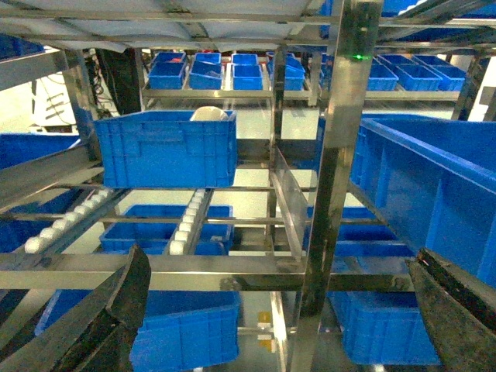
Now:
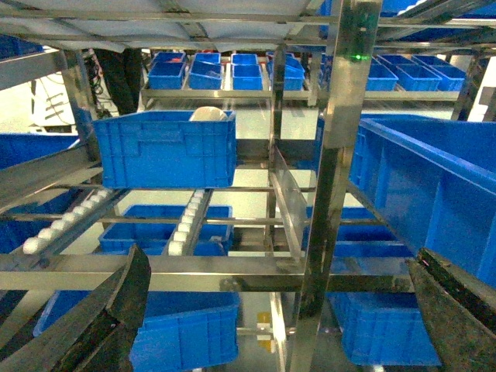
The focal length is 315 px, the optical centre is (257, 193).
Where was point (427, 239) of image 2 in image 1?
[428, 239]
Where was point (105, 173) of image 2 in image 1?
[106, 173]
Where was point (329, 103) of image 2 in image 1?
[330, 103]
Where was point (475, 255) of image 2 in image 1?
[475, 254]
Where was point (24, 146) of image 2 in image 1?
[25, 145]
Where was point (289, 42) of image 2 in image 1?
[290, 42]
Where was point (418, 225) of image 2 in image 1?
[418, 224]
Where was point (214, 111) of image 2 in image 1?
[214, 111]
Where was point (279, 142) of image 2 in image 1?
[279, 142]
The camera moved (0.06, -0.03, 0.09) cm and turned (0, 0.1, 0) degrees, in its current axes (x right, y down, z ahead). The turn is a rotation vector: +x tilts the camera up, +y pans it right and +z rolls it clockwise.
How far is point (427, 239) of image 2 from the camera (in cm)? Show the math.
Match in image 1: (428, 239)
Lens distortion: small
Corrected for the turn = (428, 239) rotated by (0, -0.1, 0) degrees = (427, 239)
Shift in x = 427 - 427 = 0 px, too small to triangulate
Depth by eye: about 43.6 cm
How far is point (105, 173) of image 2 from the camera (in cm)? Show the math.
Match in image 1: (106, 173)
Lens distortion: small
Corrected for the turn = (106, 173) rotated by (0, -0.1, 0) degrees = (105, 173)
Shift in x = 105 - 105 = 0 px, too small to triangulate
Depth by eye: about 74.8 cm
